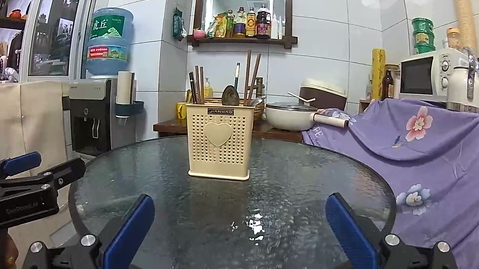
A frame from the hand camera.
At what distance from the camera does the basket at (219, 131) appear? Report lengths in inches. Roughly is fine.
17 in.
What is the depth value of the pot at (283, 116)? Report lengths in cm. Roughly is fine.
104 cm.
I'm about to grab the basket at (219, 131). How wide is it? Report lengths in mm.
133 mm.
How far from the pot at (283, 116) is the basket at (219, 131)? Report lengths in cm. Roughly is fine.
66 cm.
